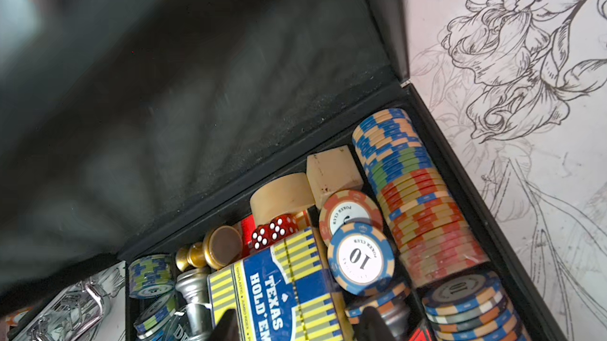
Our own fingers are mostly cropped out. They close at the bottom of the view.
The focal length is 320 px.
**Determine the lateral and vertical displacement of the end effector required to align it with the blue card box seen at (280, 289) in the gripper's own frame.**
0.5 in to the left; 3.1 in down

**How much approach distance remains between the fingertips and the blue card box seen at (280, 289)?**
approximately 3.1 in

